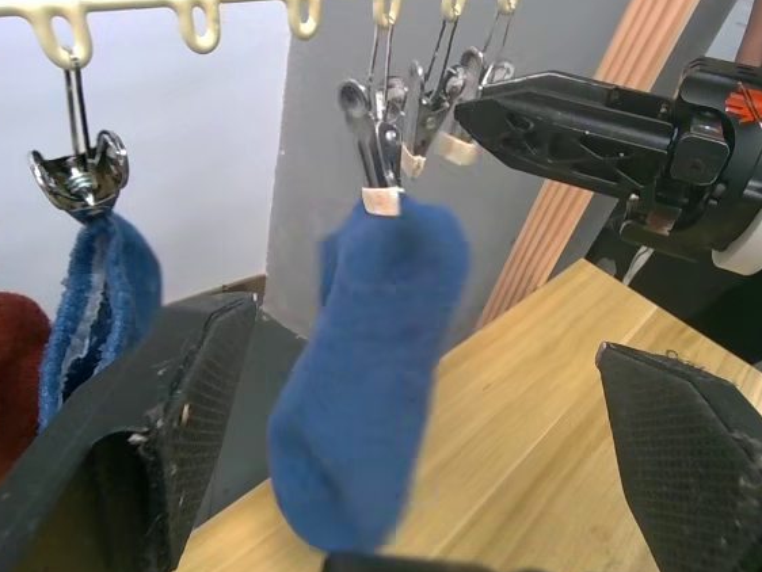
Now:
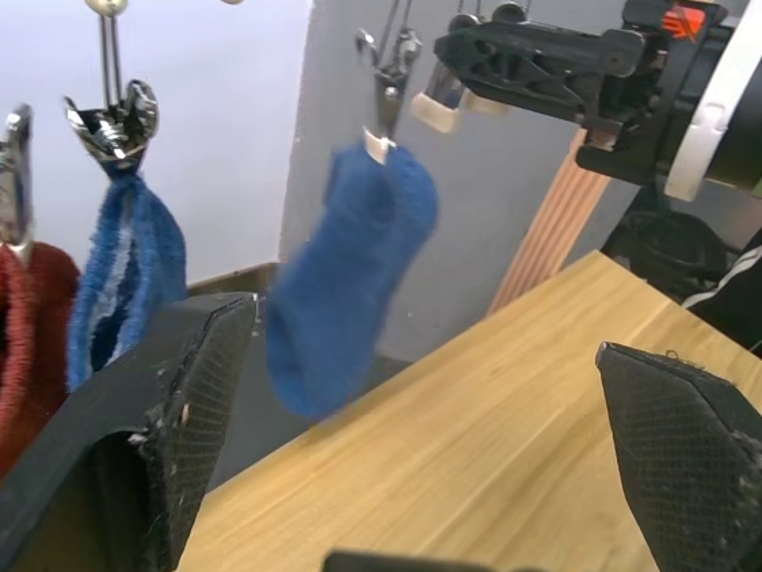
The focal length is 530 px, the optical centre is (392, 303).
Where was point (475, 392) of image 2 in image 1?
[468, 407]
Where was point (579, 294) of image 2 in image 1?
[568, 304]
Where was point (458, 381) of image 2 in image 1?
[451, 397]
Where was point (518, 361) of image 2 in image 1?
[510, 374]
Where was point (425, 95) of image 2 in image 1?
moved
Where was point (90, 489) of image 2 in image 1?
on the gripper
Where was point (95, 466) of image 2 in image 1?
on the gripper
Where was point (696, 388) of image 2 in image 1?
on the gripper
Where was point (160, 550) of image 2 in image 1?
on the gripper
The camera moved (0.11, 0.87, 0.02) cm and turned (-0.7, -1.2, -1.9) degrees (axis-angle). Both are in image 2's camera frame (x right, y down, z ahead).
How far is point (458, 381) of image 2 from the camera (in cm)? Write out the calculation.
In image 1: (451, 397)
Lens distortion: small
With the camera's turn undone = (451, 397) rotated by (0.7, 1.2, 1.9) degrees = (459, 393)
Shift in y = 393 − 381 = 12 px
Pixels from centre = 393 − 303 = 90 px
Depth = (focal length × move down − pixels from centre × move ahead) ÷ shift = (530 × 0.87 − 90 × 0.02) ÷ 12 = (461.1 − 1.8) ÷ 12 = 459.3 ÷ 12 = 38.3 cm
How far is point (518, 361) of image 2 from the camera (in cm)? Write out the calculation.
In image 1: (510, 374)
Lens distortion: small
With the camera's turn undone = (510, 374) rotated by (0.7, 1.2, 1.9) degrees = (519, 372)
Shift in y = 372 − 361 = 11 px
Pixels from centre = 372 − 303 = 69 px
Depth = (focal length × move down − pixels from centre × move ahead) ÷ shift = (530 × 0.87 − 69 × 0.02) ÷ 11 = (461.1 − 1.38) ÷ 11 = 459.72 ÷ 11 = 41.8 cm
